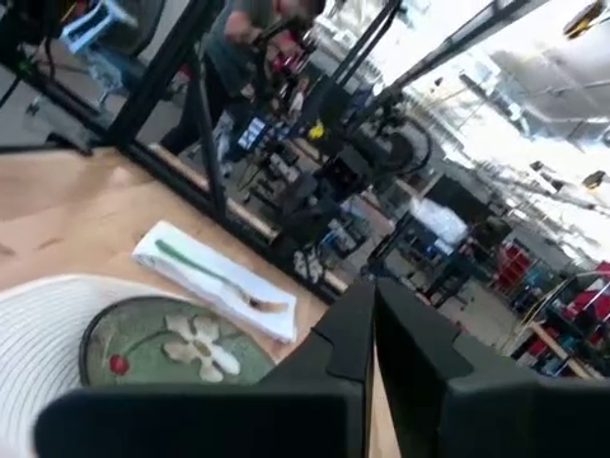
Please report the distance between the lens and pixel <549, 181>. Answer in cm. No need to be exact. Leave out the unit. 467
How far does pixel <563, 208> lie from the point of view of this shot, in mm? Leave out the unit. 4585
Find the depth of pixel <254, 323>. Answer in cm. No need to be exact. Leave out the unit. 55
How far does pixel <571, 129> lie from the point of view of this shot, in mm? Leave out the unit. 4548
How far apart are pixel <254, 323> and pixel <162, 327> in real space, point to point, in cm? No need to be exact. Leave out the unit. 16
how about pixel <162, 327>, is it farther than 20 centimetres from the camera yes
